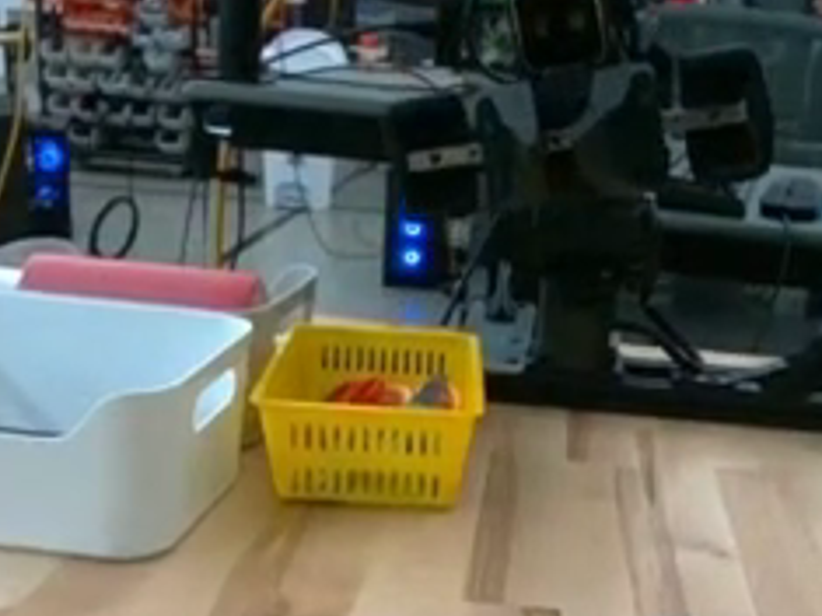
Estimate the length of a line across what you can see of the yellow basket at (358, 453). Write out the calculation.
Actual size ≈ 10.7 cm
Edge pixels: (256, 408), (476, 421)
Size in the image = sqrt((476 - 256)^2 + (421 - 408)^2) = 220 px
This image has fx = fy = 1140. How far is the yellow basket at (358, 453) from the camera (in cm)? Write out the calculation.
Distance from the camera = focal length * actual size / size in the image = 1140 * 10.7 / 220 = 55.4 cm
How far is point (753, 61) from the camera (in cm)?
53.9
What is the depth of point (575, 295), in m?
0.729
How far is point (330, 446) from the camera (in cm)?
56.4
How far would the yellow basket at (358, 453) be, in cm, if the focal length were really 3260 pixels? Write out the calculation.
Distance from the camera = focal length * actual size / size in the image = 3260 * 10.7 / 220 = 158.6 cm
